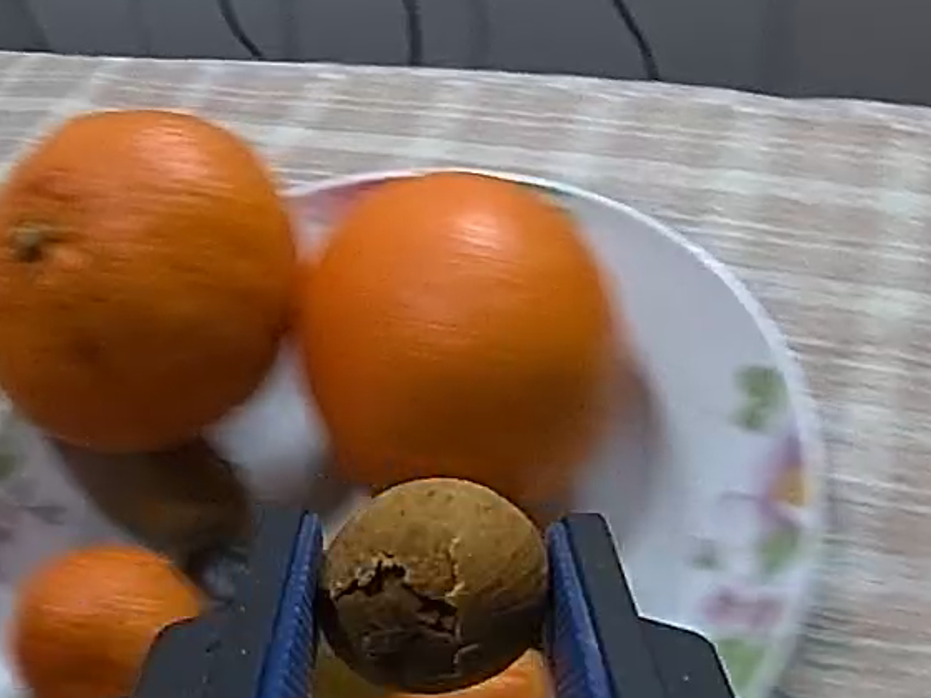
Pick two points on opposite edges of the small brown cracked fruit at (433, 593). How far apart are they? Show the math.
Physical size: about 2.5 cm
Endpoints: (433, 480), (433, 695)
Size in the image = 695 - 480 = 215 px
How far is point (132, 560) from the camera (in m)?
0.173
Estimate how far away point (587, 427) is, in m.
0.185
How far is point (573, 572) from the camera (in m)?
0.108
